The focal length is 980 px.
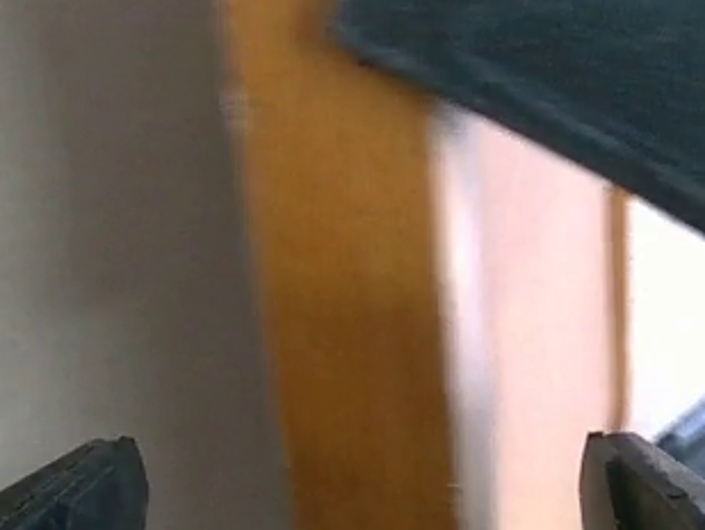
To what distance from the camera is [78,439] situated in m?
0.226

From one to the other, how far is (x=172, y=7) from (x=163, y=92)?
0.019 m

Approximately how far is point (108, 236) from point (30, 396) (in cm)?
3.9

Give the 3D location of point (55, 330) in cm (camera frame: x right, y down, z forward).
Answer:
(-6.4, 1.4, 21.7)

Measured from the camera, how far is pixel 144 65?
0.227 metres

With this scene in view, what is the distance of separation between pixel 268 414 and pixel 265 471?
0.016 m

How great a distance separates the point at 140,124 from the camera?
227mm

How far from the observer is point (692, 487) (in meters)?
0.113

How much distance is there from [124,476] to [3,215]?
0.089m

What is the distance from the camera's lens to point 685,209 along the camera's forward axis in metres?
0.080

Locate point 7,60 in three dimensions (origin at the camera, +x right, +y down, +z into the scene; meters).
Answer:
(-0.068, -0.041, 0.201)

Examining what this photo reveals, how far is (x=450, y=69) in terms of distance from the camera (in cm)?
8.8

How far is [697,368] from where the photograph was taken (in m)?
0.578

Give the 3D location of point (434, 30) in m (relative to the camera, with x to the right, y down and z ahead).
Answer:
(0.007, -0.021, 0.088)

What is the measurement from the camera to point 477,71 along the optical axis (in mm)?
87

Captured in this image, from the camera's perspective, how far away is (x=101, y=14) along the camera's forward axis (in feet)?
0.707

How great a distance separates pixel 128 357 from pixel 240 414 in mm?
44
